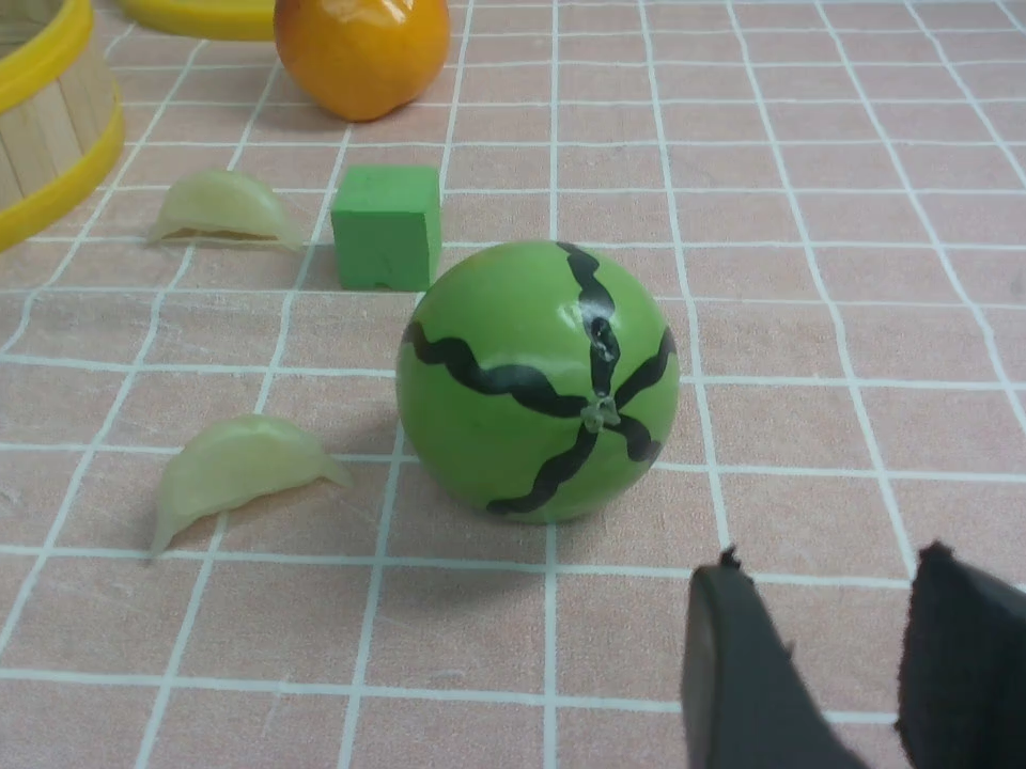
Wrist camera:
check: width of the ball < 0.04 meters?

No.

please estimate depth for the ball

0.229 meters.

